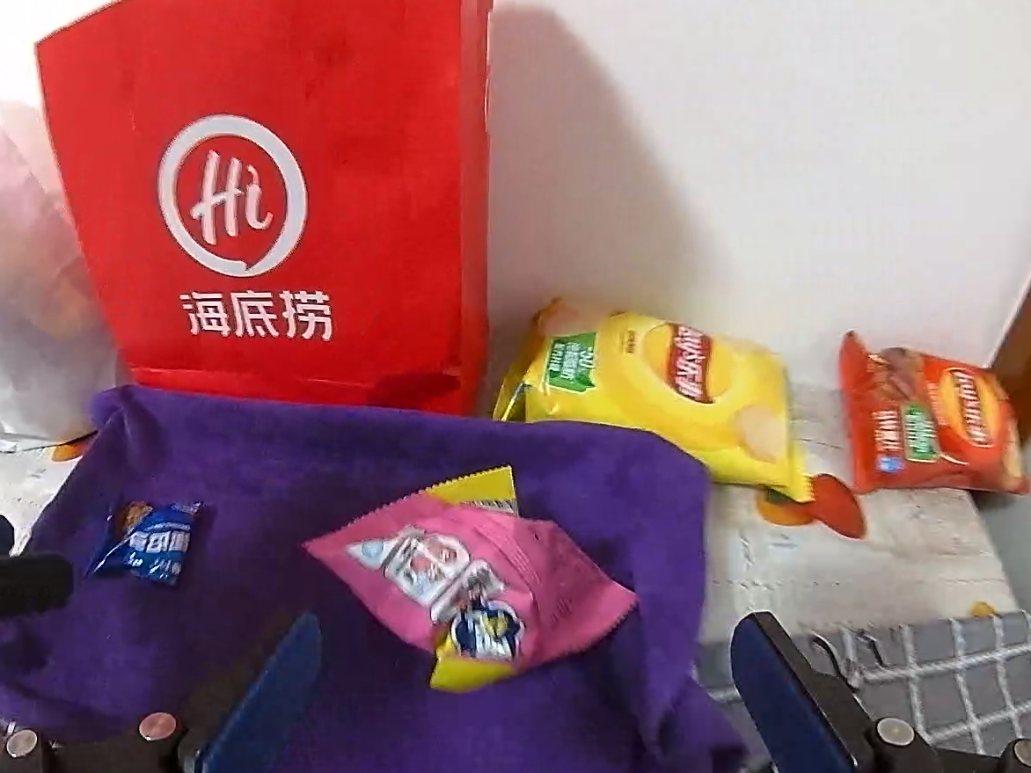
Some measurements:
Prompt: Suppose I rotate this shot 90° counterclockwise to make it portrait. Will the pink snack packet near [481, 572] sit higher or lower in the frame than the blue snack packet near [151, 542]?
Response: higher

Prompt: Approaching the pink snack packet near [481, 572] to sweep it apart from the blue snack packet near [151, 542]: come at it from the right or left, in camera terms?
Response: left

